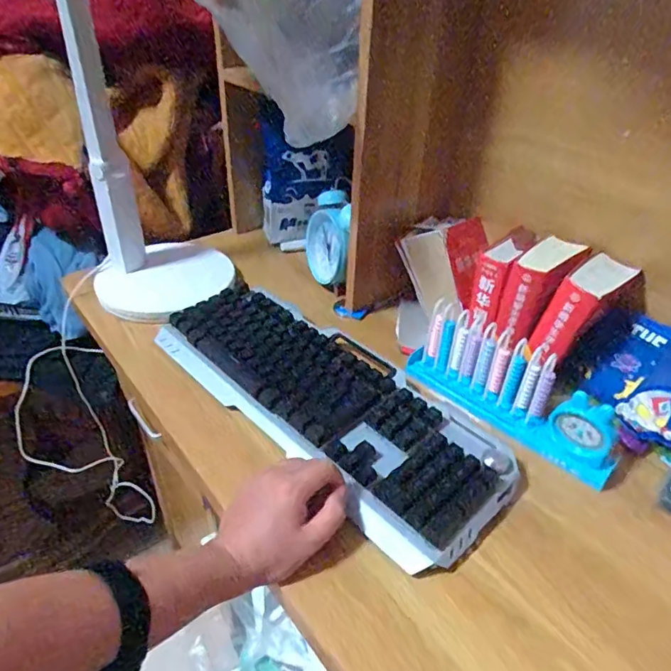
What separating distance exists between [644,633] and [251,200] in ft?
2.786

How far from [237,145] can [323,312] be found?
1.035 feet

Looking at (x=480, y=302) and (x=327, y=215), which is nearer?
(x=480, y=302)

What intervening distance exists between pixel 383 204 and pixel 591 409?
34.8 centimetres

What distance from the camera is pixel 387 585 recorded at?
0.414m

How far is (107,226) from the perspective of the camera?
80.4 cm

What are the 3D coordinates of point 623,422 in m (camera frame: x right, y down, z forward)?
(0.303, 0.091, 0.545)

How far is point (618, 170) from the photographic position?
1.898 ft

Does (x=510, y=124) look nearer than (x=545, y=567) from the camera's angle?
No

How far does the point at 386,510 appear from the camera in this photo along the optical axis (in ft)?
1.500

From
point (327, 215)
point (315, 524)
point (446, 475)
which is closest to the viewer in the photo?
point (315, 524)

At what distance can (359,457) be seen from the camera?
1.610ft

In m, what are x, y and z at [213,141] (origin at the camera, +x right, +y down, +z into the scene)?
(-0.219, -0.349, 0.934)

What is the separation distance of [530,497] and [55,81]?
34.27 inches

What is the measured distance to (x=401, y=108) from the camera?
1.955 feet

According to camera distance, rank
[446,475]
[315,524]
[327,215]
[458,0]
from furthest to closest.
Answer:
[327,215] → [458,0] → [446,475] → [315,524]

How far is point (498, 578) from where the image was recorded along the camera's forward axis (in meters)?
0.422

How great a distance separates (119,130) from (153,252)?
0.709ft

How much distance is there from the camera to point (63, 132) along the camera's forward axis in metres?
0.819

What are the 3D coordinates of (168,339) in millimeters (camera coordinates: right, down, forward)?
(-207, 5, 641)

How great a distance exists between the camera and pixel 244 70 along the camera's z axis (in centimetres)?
75.6

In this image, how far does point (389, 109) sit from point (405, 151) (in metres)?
0.059

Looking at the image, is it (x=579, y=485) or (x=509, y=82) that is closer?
(x=579, y=485)
